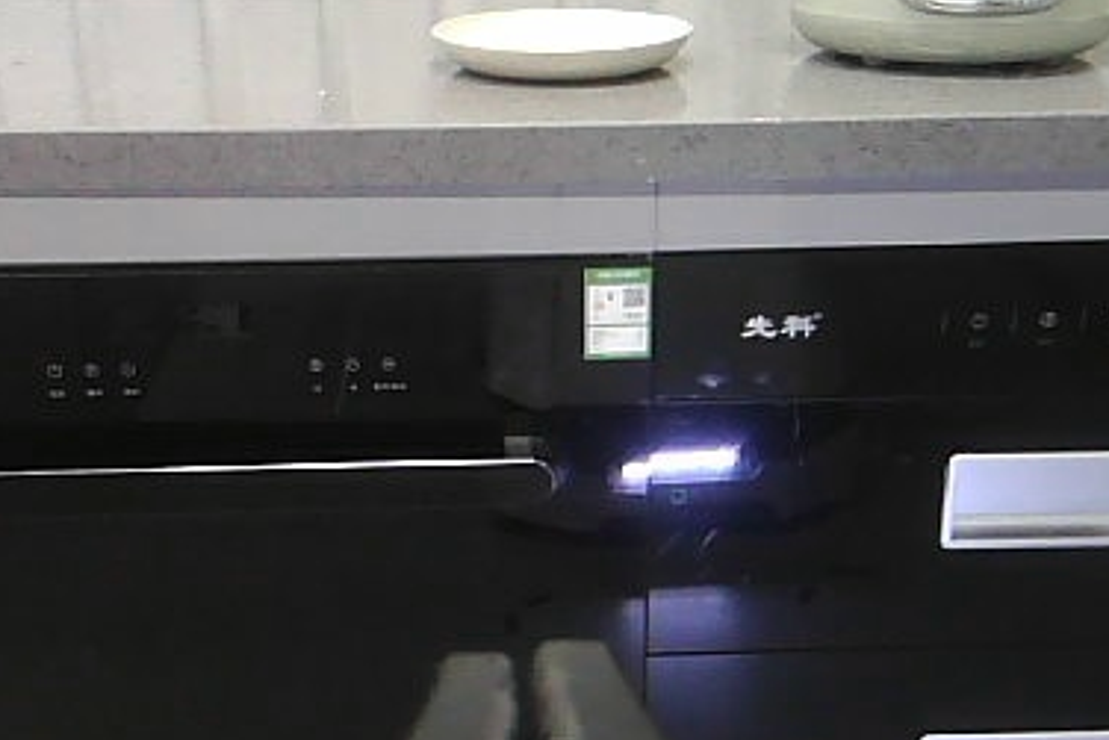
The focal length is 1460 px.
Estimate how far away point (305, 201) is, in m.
0.940
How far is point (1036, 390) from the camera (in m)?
1.006
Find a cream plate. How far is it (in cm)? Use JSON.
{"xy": [641, 42], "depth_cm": 111.9}
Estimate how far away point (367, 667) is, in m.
1.073
